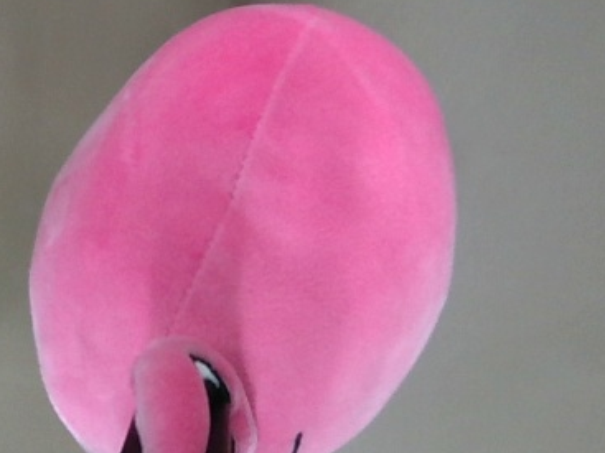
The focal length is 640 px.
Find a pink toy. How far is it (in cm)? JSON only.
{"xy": [248, 218], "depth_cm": 17.5}
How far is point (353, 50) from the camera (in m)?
0.20
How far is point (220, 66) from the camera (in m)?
0.19
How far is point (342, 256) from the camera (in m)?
0.18
